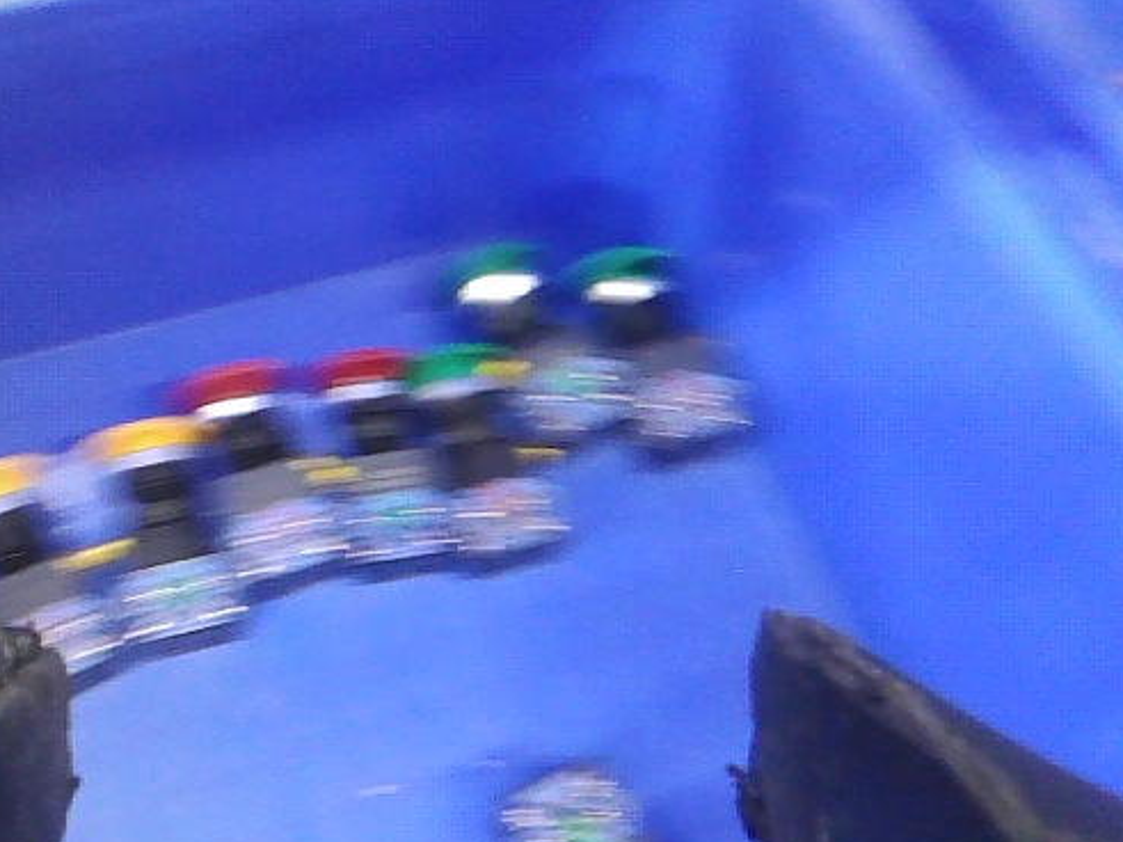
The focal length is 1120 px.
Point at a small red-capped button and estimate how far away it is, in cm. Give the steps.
Pixel: (362, 364)
Opposite edges: (316, 371), (404, 362)
Size in the image = sqrt((404 - 316)^2 + (371 - 362)^2) = 88 px
Physical size: about 3.1 cm
Distance from the camera = focal length * physical size / size in the image = 1120 * 3.1 / 88 = 39.5 cm
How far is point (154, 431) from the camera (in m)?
0.37
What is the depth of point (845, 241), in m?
0.33
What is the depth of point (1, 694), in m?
0.09
